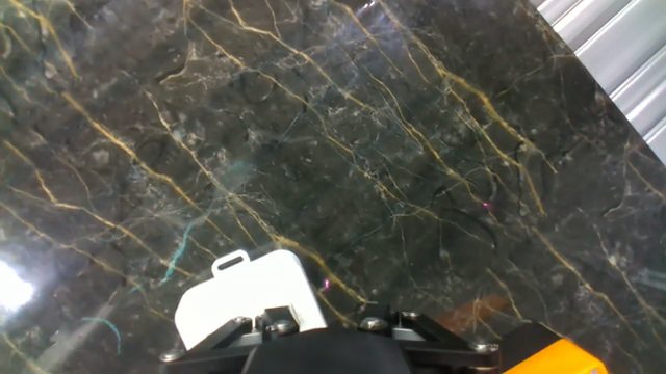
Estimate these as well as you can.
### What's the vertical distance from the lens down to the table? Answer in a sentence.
It's 28.7 centimeters up.

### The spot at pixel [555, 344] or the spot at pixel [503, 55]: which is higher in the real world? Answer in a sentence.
It's the spot at pixel [555, 344].

